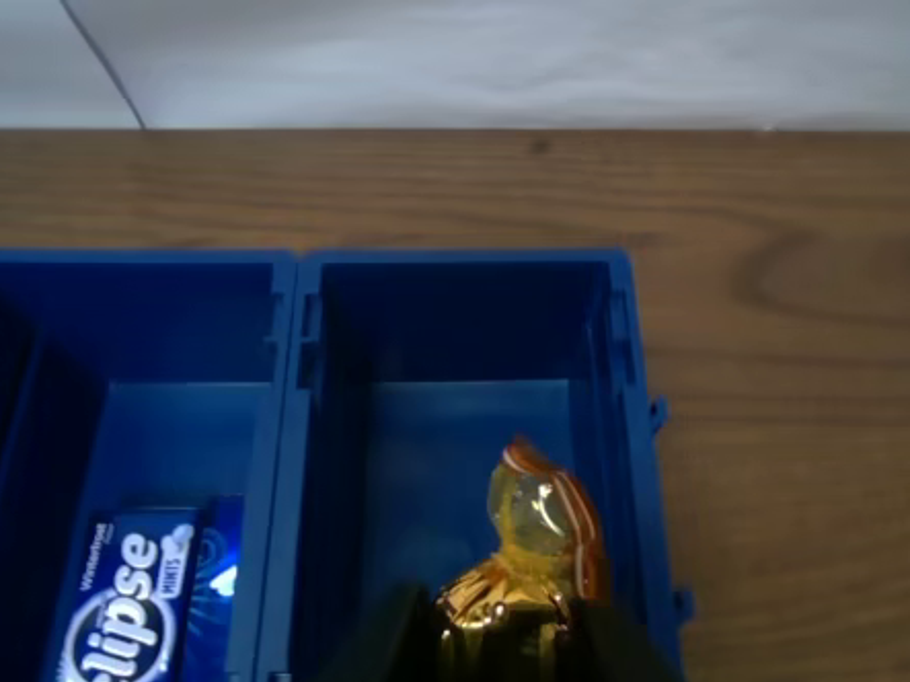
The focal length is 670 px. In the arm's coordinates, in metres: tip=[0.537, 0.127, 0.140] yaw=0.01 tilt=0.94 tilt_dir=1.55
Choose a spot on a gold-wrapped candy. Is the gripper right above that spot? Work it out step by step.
Gold-wrapped candy: at (533, 539)
Going straight down, the gripper lands at: (514, 582)
Offset right in the picture: about 0.002 m
Offset up in the picture: about 0.005 m
Picture right, in the arm's axes = (cos(yaw), sin(yaw)) = (cos(0.01), sin(0.01)) = (1.000, 0.010)
Picture up, in the arm's axes = (-sin(yaw), cos(yaw)) = (-0.010, 1.000)
Move = offset right * picture right + offset up * picture up = 0.002 * (1.000, 0.010) + 0.005 * (-0.010, 1.000) = (0.002, 0.005) m
Goal = tip + move = (0.537, 0.127) + (0.002, 0.005) = (0.539, 0.132) m
Distance to move = sqrt(0.002^2 + 0.005^2) = 0.005 m
Lined up (within 0.02 m)? 0.005 < 0.02, so yes
